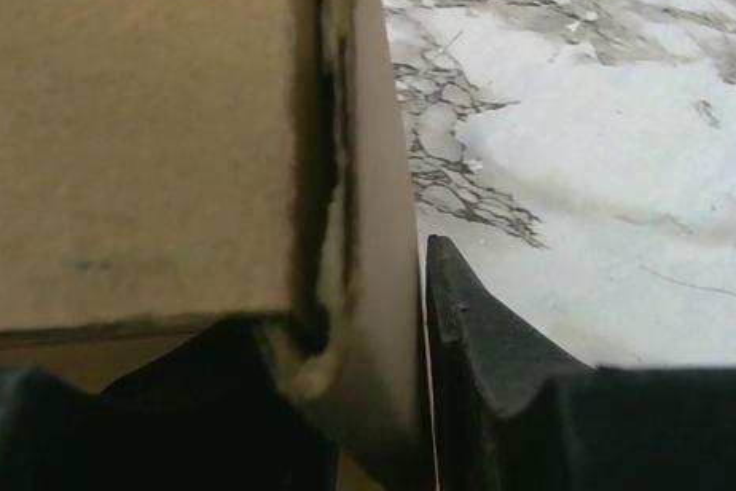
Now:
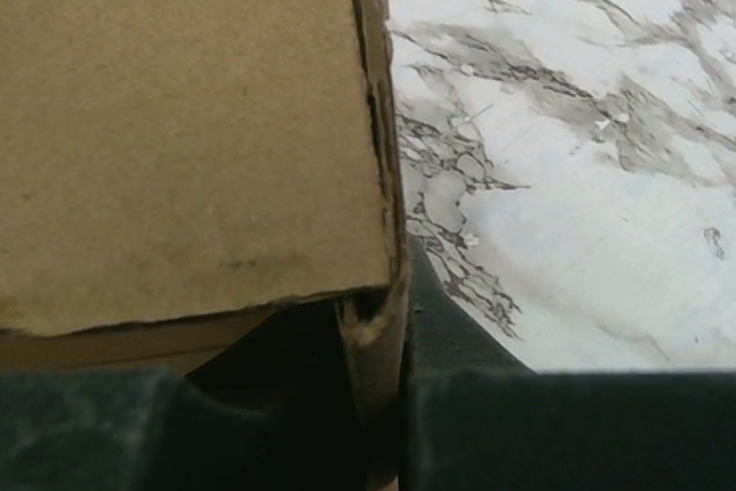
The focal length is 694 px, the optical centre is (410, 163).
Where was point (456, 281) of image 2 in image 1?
[471, 207]
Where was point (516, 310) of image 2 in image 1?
[536, 220]
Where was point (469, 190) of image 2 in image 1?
[460, 118]
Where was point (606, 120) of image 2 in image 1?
[575, 22]
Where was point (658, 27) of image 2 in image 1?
out of view
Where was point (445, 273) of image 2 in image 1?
[458, 201]
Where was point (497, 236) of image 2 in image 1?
[499, 155]
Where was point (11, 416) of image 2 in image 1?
on the gripper
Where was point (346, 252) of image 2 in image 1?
moved
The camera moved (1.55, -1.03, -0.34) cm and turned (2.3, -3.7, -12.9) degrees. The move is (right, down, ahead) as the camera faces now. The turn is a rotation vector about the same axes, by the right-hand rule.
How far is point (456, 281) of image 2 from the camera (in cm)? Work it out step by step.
Same point in image 1: (471, 207)
Lens distortion: small
With the camera's turn undone = (471, 207) rotated by (-2.3, 3.7, 12.9) degrees = (502, 253)
Shift in x = 502 − 456 = 46 px
Pixels from centre = 502 − 410 = 92 px
Depth = (focal length × move right − pixels from centre × move ahead) / shift = (694 × 1.55 − 92 × (-0.34)) / 46 = (1075.7 − (-31.28)) / 46 = 1106.98 / 46 = 24.1 cm
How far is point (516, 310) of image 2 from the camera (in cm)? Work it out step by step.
Same point in image 1: (536, 220)
Lens distortion: small
With the camera's turn undone = (536, 220) rotated by (-2.3, 3.7, 12.9) degrees = (564, 281)
Shift in x = 564 − 516 = 48 px
Pixels from centre = 564 − 410 = 154 px
Depth = (focal length × move right − pixels from centre × move ahead) / shift = (694 × 1.55 − 154 × (-0.34)) / 48 = (1075.7 − (-52.36)) / 48 = 1128.06 / 48 = 23.5 cm
